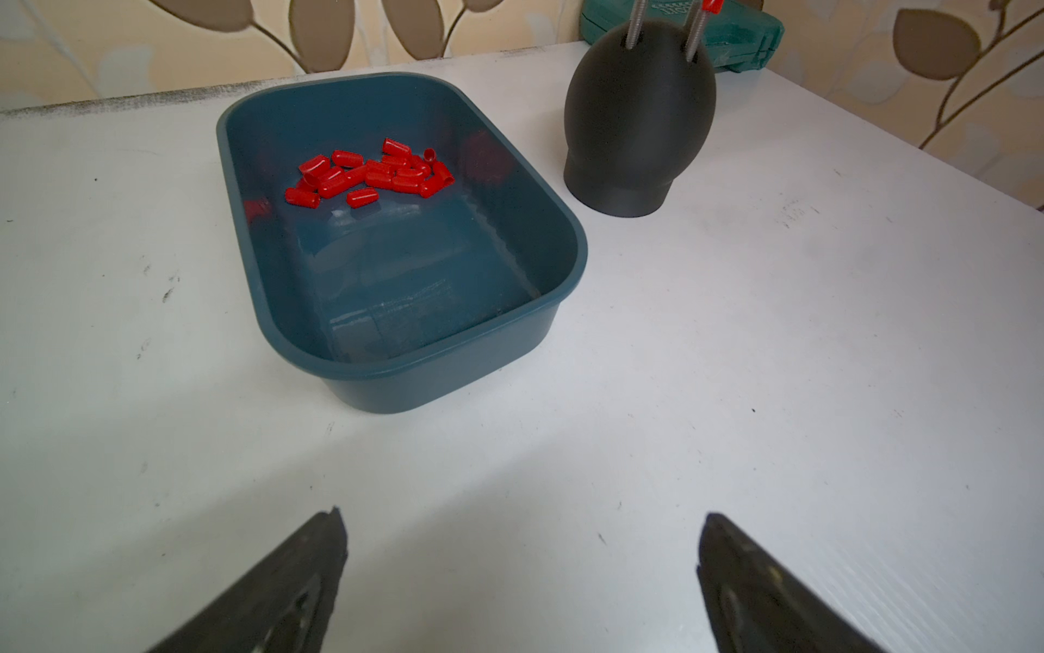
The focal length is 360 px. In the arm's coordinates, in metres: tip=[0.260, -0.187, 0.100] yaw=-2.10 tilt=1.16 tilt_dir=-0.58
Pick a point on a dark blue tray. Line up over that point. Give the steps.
Dark blue tray: pixel (404, 293)
Going straight down, the gripper lands at: (498, 580)
Offset right in the picture ≈ -0.072 m
Offset up in the picture ≈ 0.153 m
Picture right, in the arm's axes = (cos(yaw), sin(yaw)) = (cos(-2.10), sin(-2.10)) = (-0.505, -0.863)
Picture up, in the arm's axes = (-sin(yaw), cos(yaw)) = (0.863, -0.505)
Move = offset right × picture right + offset up × picture up = -0.072 × (-0.505, -0.863) + 0.153 × (0.863, -0.505) = (0.168, -0.015) m
Goal = tip + move = (0.260, -0.187) + (0.168, -0.015) = (0.428, -0.202) m
Distance to move = √(0.168² + (-0.015)²) = 0.169 m
Already lined up (within 0.02 m)? 0.169 ≥ 0.02, so no
